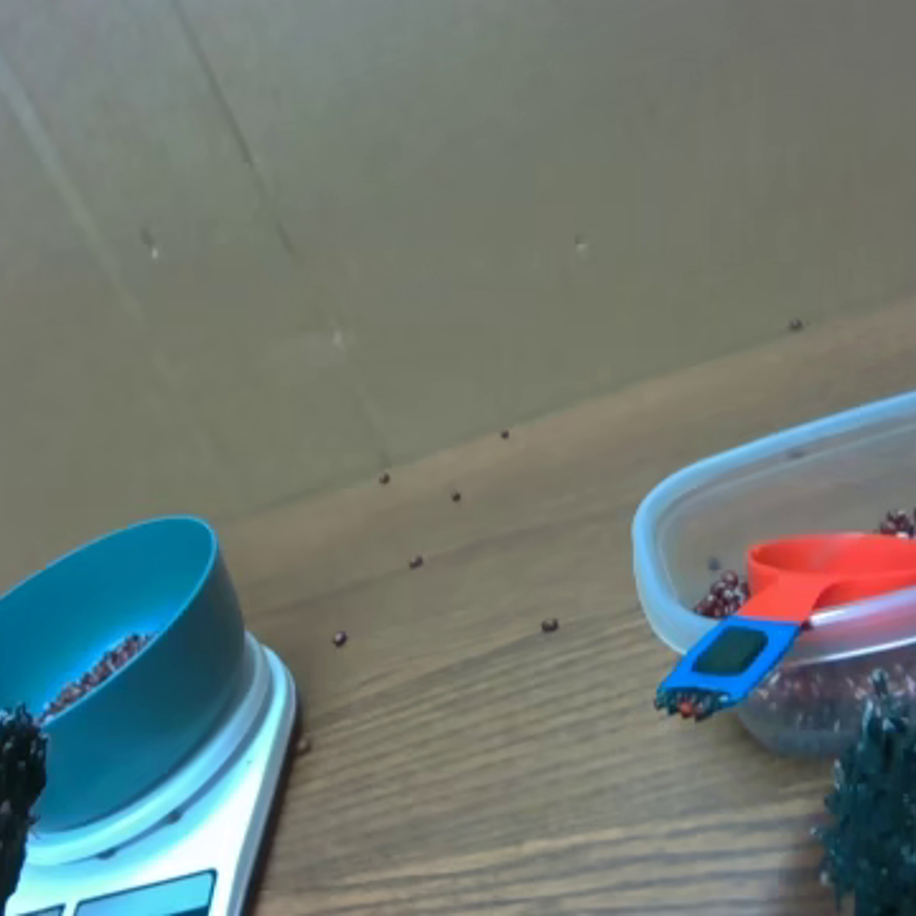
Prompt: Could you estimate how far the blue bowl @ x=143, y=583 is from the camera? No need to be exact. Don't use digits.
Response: forty-six centimetres

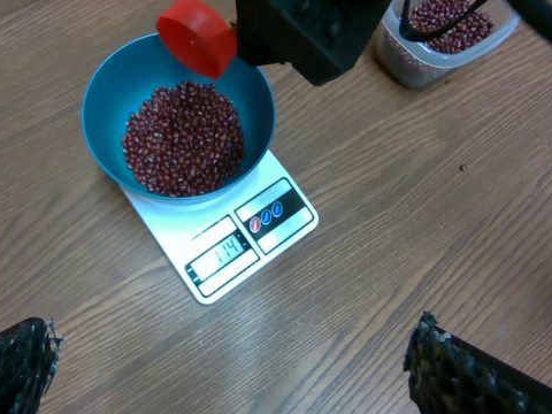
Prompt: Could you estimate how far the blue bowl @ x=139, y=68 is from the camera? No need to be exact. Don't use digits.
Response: thirty-six centimetres

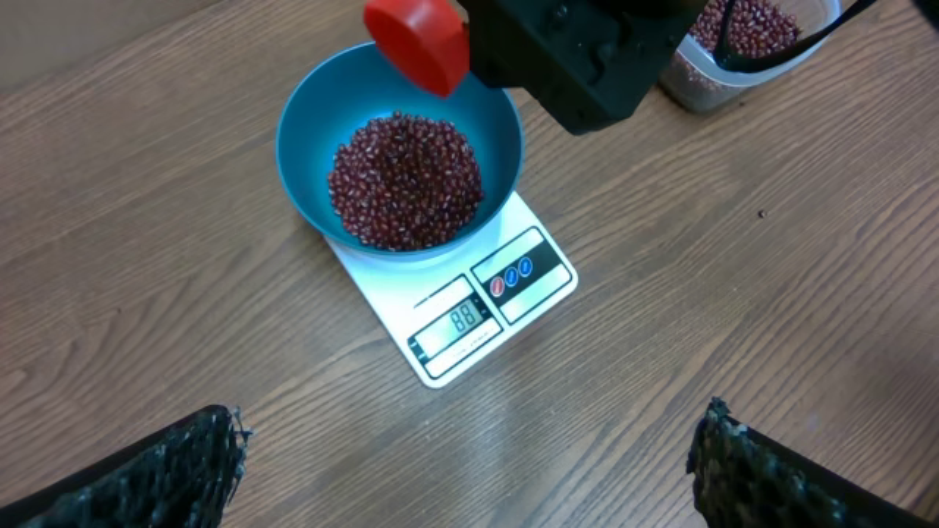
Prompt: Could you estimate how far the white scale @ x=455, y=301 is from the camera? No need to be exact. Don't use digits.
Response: thirty-eight centimetres

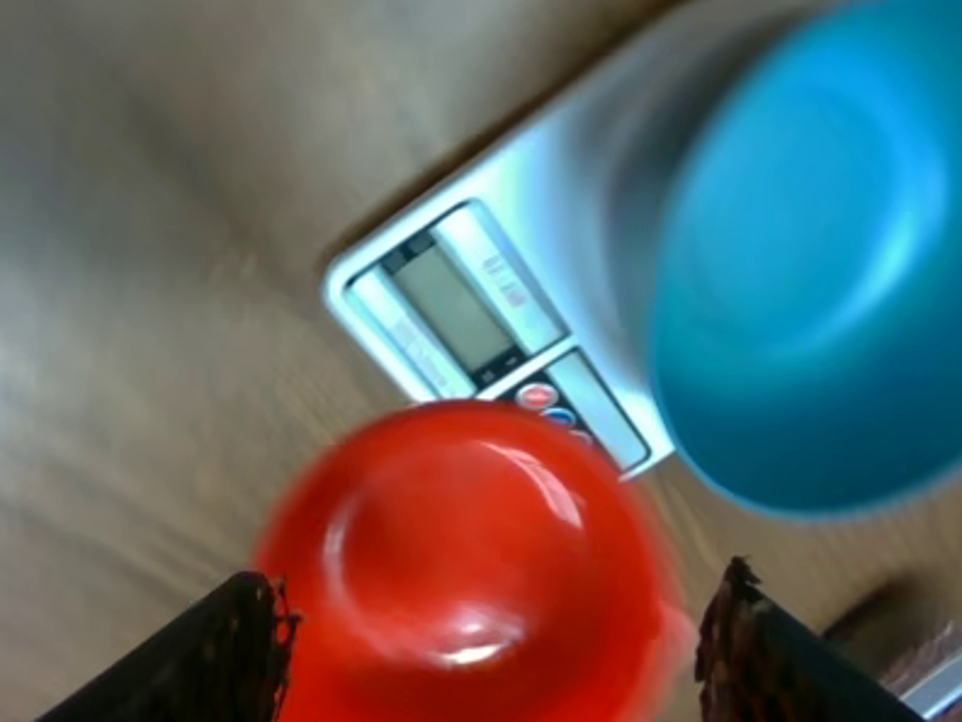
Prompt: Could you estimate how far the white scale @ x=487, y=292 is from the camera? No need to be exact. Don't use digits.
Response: twenty-eight centimetres

